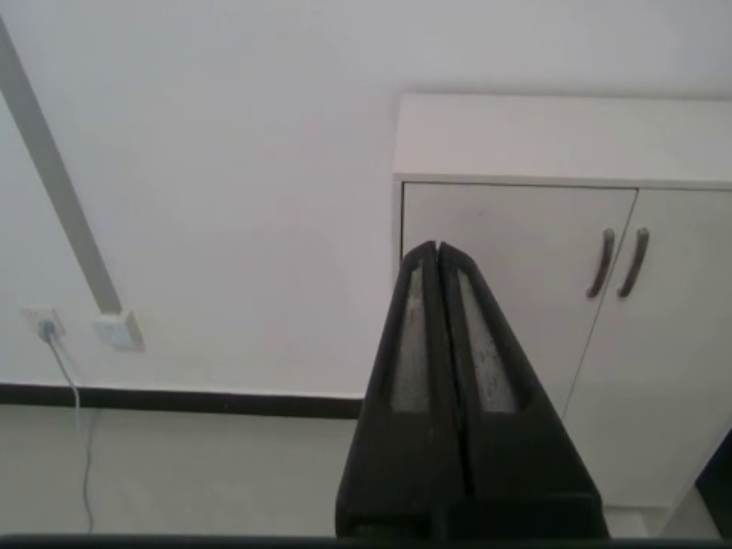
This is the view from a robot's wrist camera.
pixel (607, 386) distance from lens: 64.3 centimetres
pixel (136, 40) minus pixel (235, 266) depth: -21.5 centimetres
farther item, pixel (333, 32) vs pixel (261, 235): pixel (261, 235)
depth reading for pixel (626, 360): 61.1 centimetres
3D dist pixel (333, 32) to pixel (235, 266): 43.1 centimetres
